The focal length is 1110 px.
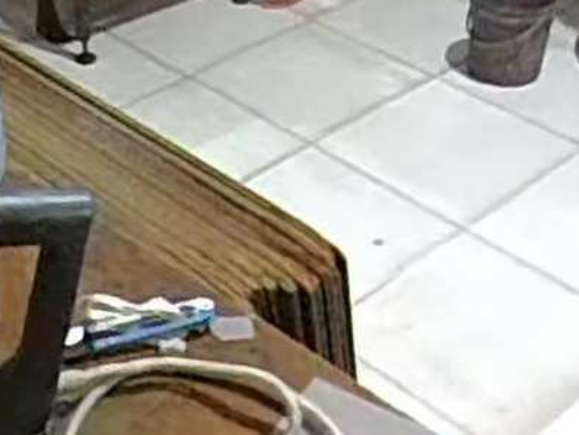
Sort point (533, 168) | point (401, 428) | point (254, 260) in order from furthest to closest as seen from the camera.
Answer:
1. point (533, 168)
2. point (254, 260)
3. point (401, 428)

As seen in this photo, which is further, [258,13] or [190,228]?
[258,13]

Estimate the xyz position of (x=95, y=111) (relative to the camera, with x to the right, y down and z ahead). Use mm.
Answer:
(-161, -88, 919)

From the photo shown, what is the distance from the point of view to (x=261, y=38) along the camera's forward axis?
280.0 centimetres

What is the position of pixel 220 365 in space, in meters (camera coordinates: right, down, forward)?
(-0.041, 0.089, 0.661)

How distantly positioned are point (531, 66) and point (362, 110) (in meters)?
0.398

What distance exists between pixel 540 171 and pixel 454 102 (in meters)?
0.271

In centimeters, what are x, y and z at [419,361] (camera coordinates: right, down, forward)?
(21.6, 23.9, 184.3)

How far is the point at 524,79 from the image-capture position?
2.499 m

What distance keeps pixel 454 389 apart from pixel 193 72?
3.610ft

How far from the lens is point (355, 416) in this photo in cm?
64.7

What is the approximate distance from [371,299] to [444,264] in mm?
159

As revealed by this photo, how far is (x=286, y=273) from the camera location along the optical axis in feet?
2.492

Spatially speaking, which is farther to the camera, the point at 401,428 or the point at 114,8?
the point at 114,8

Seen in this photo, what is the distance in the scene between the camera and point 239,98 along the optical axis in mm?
2471

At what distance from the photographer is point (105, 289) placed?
0.723 meters

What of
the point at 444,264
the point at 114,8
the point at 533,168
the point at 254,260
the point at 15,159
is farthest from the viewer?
the point at 114,8

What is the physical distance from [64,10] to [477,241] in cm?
118.7

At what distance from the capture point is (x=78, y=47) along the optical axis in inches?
104.09

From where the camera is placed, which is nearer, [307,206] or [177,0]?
[307,206]

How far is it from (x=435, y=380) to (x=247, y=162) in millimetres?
755

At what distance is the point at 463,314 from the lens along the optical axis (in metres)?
1.929

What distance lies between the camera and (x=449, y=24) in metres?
2.793
